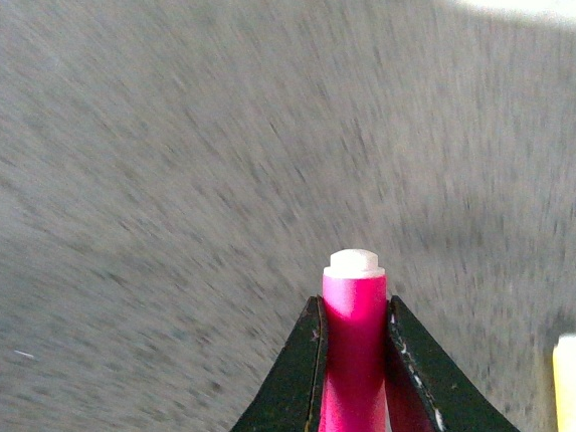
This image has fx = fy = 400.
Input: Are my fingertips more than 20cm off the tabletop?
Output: no
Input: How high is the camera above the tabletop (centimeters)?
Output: 17.9
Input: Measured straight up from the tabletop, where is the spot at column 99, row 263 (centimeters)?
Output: 0.0
